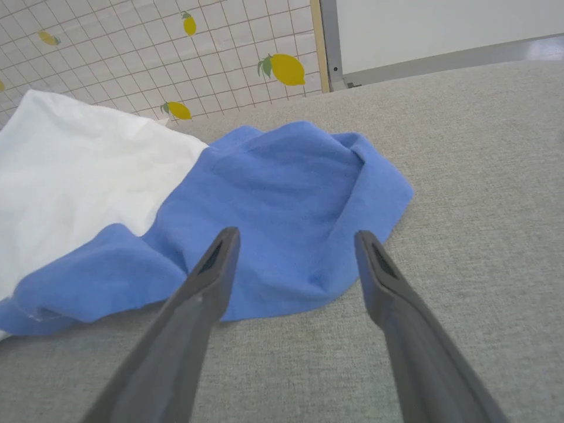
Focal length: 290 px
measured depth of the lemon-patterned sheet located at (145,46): 71.7 cm
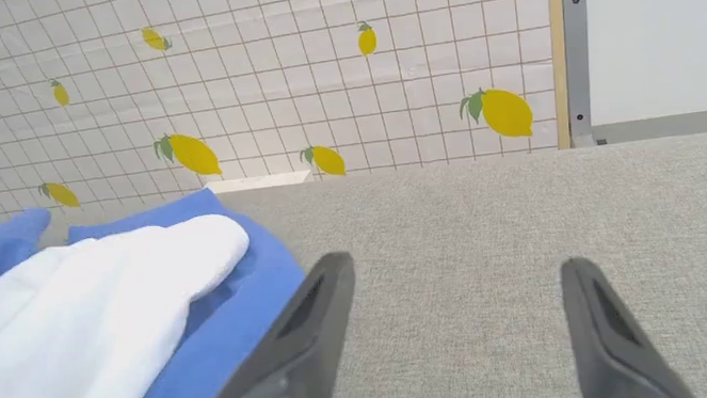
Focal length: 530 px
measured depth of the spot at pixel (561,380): 19.8 cm
